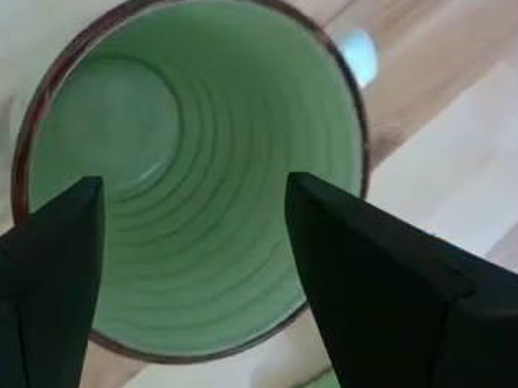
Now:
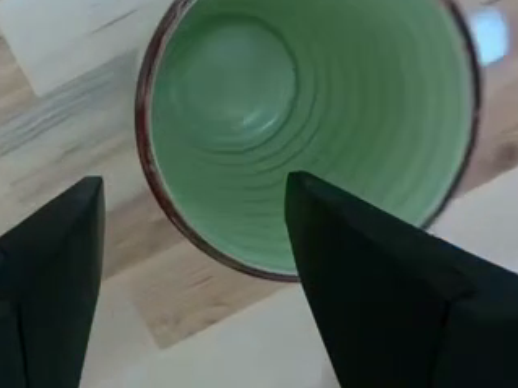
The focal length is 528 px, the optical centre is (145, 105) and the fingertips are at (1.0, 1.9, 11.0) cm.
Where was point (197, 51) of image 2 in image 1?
[70, 100]
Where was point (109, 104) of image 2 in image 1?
out of view
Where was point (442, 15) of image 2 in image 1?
[320, 54]
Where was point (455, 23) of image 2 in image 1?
[333, 59]
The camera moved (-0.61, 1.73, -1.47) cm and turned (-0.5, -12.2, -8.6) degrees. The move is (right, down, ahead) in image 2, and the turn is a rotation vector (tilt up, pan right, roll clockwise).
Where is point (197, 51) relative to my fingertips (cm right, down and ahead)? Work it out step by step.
Same point in image 1: (70, 100)
Lens distortion: small
Corrected for the turn = (70, 100) rotated by (0.5, 12.2, 8.6) degrees = (184, 93)
Disparity in y = 93 - 51 = 42 px
Pixels from centre = 93 - 105 = -12 px
Depth = (focal length * move down - pixels from centre * move ahead) / disparity = (528 * 1.73 - (-12) * (-1.47)) / 42 = (913.44 - 17.64) / 42 = 895.8 / 42 = 21.3 cm
Right of the camera = (x - centre x) * depth / focal length = (197 - 145) * 21.3 / 528 = 2.1 cm
Down from the camera = (y - centre y) * depth / focal length = (51 - 105) * 21.3 / 528 = -2.2 cm
From the fingertips = (right, down, depth) - fingertips = (2.1, -2.2, 21.3) - (1.0, 1.9, 11.0) = (1.1, -4.1, 10.3) cm
Would closing now pinch that exact spot? no
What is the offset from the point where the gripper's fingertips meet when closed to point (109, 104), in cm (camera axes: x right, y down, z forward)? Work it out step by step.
Same point in image 1: out of view, so can't triangulate
Depth ~ 22.7 cm
Right of the camera = (x - centre x) * depth / focal length = (109 - 145) * 22.7 / 528 = -1.5 cm
Down from the camera = (y - centre y) * depth / focal length = (104 - 105) * 22.7 / 528 = 0.0 cm
From the fingertips = (right, down, depth) - fingertips = (-1.5, 0.0, 22.7) - (1.0, 1.9, 11.0) = (-2.5, -1.9, 11.7) cm
Would closing now pinch that exact spot? no
